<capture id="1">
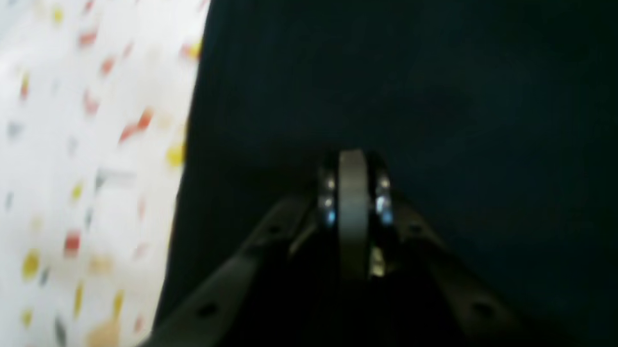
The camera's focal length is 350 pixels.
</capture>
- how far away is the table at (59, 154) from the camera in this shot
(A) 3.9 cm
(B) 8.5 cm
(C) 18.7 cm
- C
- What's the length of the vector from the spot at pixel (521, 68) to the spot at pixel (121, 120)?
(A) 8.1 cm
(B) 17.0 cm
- B
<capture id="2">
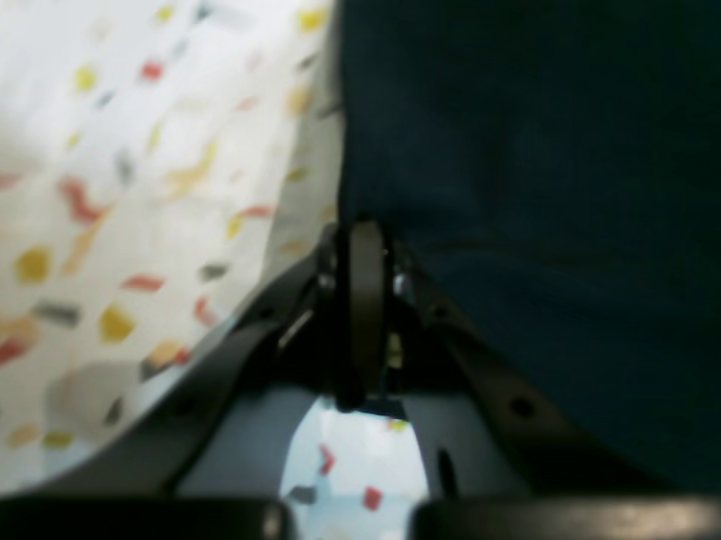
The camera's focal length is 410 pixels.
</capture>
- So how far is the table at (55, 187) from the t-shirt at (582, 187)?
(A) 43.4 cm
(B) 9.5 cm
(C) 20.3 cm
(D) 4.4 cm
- C
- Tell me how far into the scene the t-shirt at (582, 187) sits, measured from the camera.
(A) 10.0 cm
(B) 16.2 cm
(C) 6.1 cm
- B
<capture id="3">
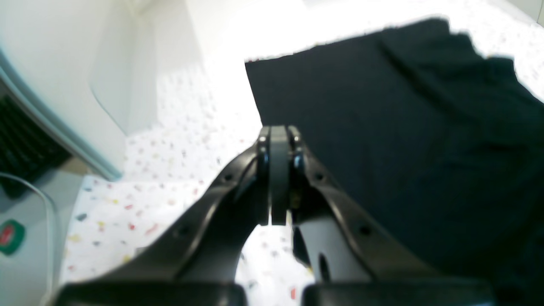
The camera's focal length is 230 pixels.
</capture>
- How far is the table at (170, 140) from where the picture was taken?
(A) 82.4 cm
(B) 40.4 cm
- B
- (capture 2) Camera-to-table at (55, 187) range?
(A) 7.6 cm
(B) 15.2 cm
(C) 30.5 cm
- B
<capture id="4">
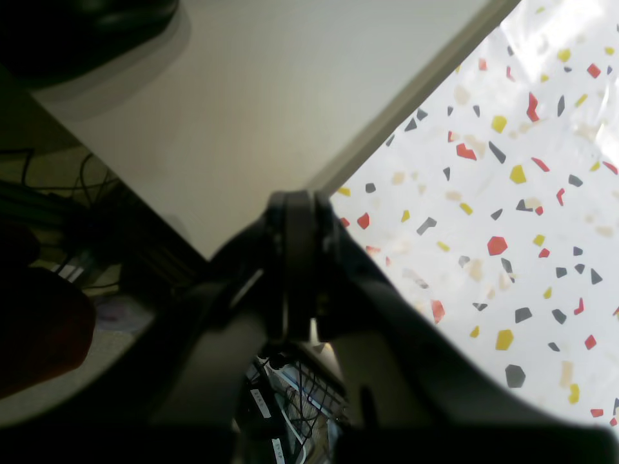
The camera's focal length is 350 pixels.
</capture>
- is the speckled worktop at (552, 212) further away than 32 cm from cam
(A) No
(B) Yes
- A
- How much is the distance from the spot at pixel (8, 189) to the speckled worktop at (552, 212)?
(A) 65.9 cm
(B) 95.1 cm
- A
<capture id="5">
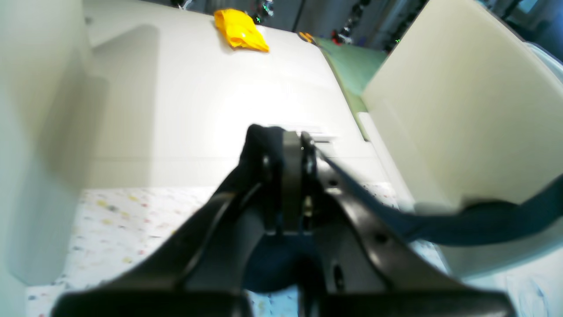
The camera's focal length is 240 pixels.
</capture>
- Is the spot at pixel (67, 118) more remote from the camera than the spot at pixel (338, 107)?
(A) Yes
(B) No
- B
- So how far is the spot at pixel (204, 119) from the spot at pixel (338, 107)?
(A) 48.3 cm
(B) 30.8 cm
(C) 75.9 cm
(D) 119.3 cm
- A
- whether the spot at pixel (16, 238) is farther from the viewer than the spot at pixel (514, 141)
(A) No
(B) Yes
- A
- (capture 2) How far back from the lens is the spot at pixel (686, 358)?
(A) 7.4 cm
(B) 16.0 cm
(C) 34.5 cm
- B
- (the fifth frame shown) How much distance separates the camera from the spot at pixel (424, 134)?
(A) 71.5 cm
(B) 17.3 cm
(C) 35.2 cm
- A
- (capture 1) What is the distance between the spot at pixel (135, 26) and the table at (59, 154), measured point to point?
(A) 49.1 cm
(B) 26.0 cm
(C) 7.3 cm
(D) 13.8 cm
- C
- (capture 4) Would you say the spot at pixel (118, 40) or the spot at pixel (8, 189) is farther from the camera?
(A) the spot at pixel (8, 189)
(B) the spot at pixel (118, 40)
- A
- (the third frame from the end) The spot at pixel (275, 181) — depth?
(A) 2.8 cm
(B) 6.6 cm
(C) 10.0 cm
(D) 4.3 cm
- C
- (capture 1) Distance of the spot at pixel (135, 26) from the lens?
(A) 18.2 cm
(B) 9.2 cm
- A
